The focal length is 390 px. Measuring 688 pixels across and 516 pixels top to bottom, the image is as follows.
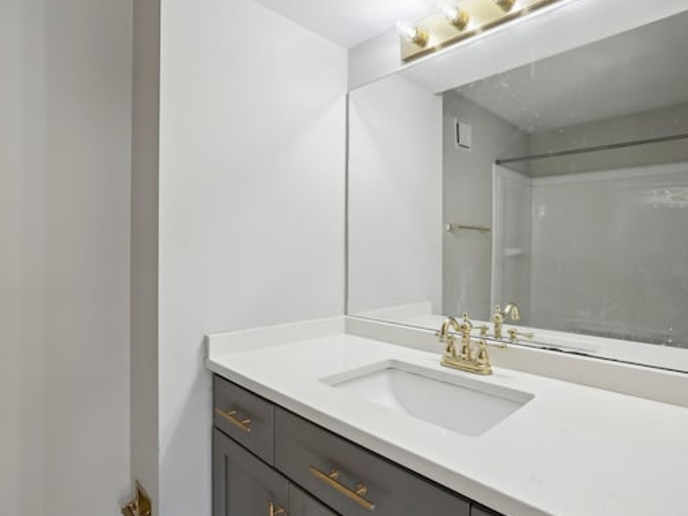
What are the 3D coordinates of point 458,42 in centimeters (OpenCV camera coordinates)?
(42, -78, 138)

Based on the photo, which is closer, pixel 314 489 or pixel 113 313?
pixel 314 489

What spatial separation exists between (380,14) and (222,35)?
23.2 inches

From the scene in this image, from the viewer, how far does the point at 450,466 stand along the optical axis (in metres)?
0.63

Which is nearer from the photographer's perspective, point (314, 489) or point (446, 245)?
point (314, 489)

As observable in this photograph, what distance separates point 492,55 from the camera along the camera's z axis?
134 centimetres

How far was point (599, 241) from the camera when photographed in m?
1.10

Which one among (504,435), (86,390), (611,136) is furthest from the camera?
(86,390)

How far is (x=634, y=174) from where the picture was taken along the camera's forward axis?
40.7 inches

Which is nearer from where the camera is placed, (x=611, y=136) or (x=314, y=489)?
(x=314, y=489)

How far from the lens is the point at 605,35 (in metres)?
1.08

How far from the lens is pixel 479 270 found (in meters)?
1.39

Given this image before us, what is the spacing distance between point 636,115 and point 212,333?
143 cm

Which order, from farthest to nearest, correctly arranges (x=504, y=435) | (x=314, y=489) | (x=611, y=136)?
(x=611, y=136) → (x=314, y=489) → (x=504, y=435)

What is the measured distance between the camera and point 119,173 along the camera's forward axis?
1.38 m

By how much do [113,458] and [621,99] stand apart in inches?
76.9

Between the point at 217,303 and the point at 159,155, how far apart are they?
49cm

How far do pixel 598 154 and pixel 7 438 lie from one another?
1.93 meters

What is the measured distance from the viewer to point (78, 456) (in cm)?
131

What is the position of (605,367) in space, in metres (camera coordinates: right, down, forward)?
(0.70, 0.29, 0.99)

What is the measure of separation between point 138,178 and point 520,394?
4.42 feet

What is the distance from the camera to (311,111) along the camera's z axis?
62.6 inches

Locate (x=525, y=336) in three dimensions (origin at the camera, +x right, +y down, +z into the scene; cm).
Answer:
(58, 25, 120)
